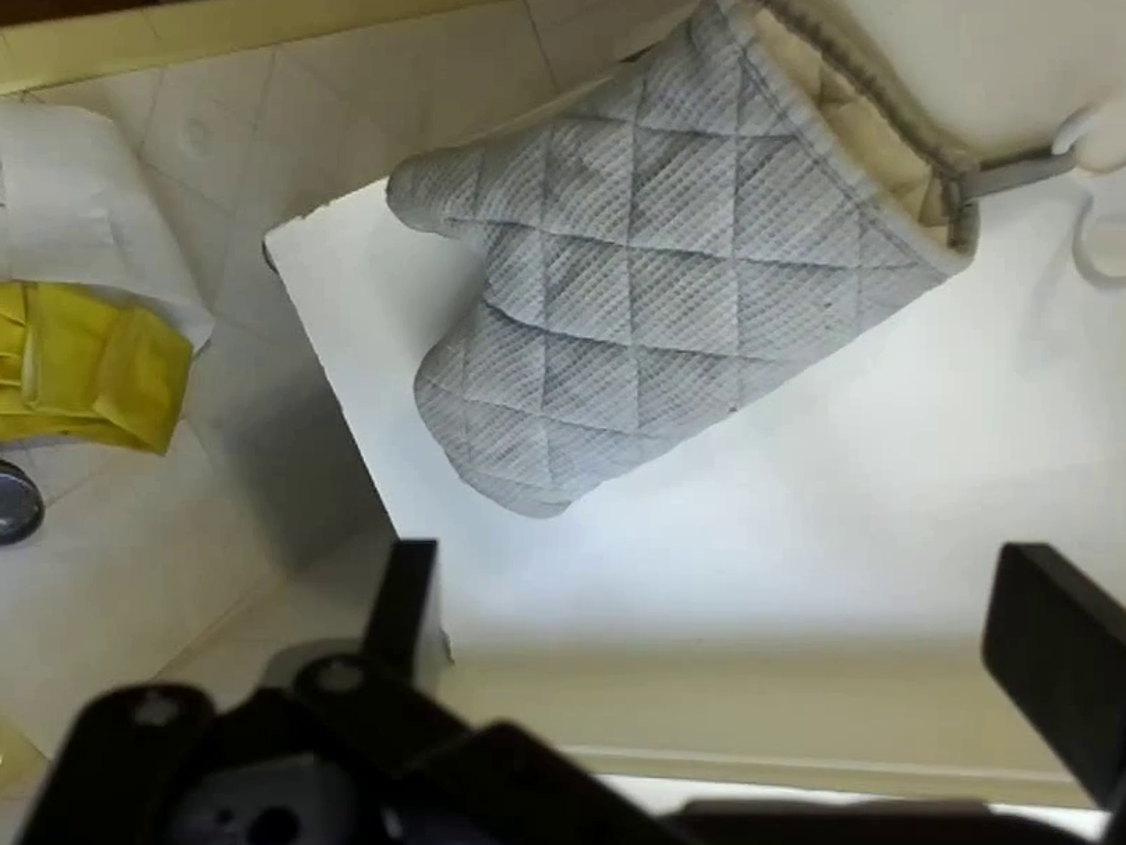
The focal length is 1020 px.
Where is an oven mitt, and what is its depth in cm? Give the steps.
Pixel: (659, 268)
Edge pixels: (562, 112), (735, 411)
Span in the image = √((735 − 562)² + (411 − 112)²) = 345 px
Physical span ≈ 15.4 cm
Depth = focal length × physical span ÷ span in the image = 1020 × 15.4 ÷ 345 = 45.5 cm
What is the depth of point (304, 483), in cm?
106.5
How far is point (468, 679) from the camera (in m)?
0.72
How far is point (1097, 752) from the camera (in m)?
0.13
